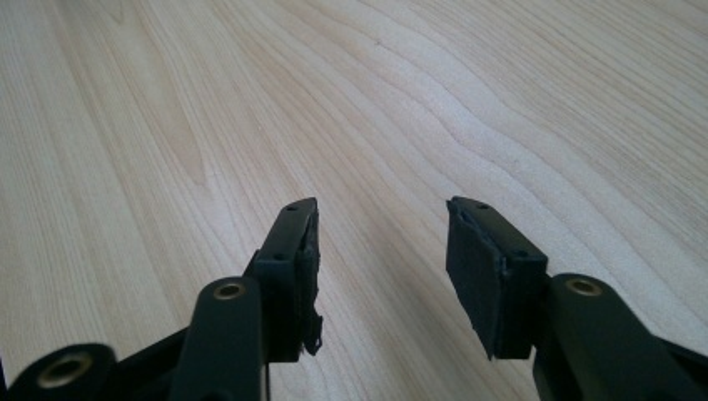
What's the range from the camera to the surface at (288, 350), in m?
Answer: 0.074 metres
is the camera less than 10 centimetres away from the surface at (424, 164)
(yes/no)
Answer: no
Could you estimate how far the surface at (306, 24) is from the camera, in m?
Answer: 0.199 metres
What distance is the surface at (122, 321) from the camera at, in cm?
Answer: 16.1 centimetres
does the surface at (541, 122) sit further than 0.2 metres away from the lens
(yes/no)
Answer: no
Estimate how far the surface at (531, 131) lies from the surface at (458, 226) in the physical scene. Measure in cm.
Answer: 8.6 centimetres
